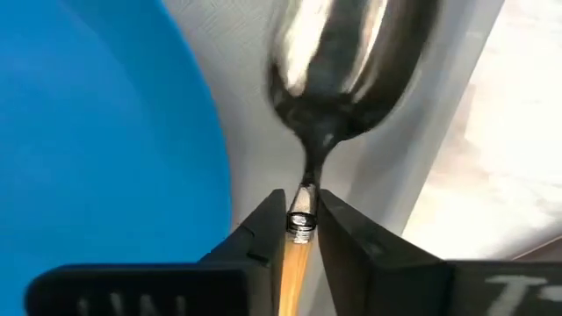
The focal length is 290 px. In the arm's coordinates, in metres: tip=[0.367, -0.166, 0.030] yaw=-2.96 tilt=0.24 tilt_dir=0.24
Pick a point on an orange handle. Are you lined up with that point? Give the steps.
Orange handle: pixel (298, 241)
Spot straight below the gripper: (307, 206)
Offset right in the image ≈ -0.001 m
Offset up in the image ≈ -0.005 m
Image right, in the arm's axes = (cos(yaw), sin(yaw)) = (cos(-2.96), sin(-2.96)) = (-0.984, -0.181)
Image up, in the arm's axes = (-sin(yaw), cos(yaw)) = (0.181, -0.984)
Move = offset right × image right + offset up × image up = -0.001 × (-0.984, -0.181) + (-0.005) × (0.181, -0.984) = (0.000, 0.005) m
Goal = tip + move = (0.367, -0.166) + (0.000, 0.005) = (0.367, -0.161) m
Length of the move = √(0.000² + 0.005²) = 0.005 m
Lined up (within 0.02 m)? 0.005 < 0.02, so yes
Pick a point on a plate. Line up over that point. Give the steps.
Plate: pixel (89, 132)
Spot straight below the gripper: (307, 206)
Offset right in the image ≈ -0.124 m
Offset up in the image ≈ 0.014 m
Image right, in the arm's axes = (cos(yaw), sin(yaw)) = (cos(-2.96), sin(-2.96)) = (-0.984, -0.181)
Image up, in the arm's axes = (-sin(yaw), cos(yaw)) = (0.181, -0.984)
Move = offset right × image right + offset up × image up = -0.124 × (-0.984, -0.181) + 0.014 × (0.181, -0.984) = (0.125, 0.009) m
Goal = tip + move = (0.367, -0.166) + (0.125, 0.009) = (0.492, -0.157) m
Length of the move = √(0.125² + 0.009²) = 0.125 m
Already lined up (within 0.02 m)? 0.125 ≥ 0.02, so no
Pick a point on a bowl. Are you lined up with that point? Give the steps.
Bowl: pixel (105, 140)
Spot straight below the gripper: (307, 206)
Offset right in the image ≈ -0.114 m
Offset up in the image ≈ 0.010 m
Image right, in the arm's axes = (cos(yaw), sin(yaw)) = (cos(-2.96), sin(-2.96)) = (-0.984, -0.181)
Image up, in the arm's axes = (-sin(yaw), cos(yaw)) = (0.181, -0.984)
Move = offset right × image right + offset up × image up = -0.114 × (-0.984, -0.181) + 0.010 × (0.181, -0.984) = (0.114, 0.011) m
Goal = tip + move = (0.367, -0.166) + (0.114, 0.011) = (0.481, -0.155) m
Length of the move = √(0.114² + 0.011²) = 0.115 m
Lined up (within 0.02 m)? 0.115 ≥ 0.02, so no
